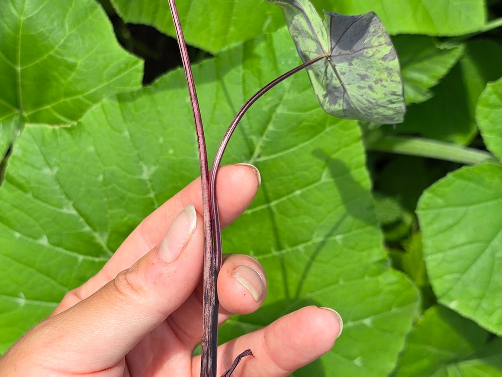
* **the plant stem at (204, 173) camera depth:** 12.7 in
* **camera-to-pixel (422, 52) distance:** 18.5 in
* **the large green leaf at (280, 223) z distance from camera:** 16.0 in
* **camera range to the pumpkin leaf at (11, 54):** 17.7 in
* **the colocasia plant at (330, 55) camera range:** 12.6 in
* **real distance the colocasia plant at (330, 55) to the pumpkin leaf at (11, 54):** 7.4 in
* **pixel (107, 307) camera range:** 12.7 in
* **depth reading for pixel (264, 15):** 17.5 in
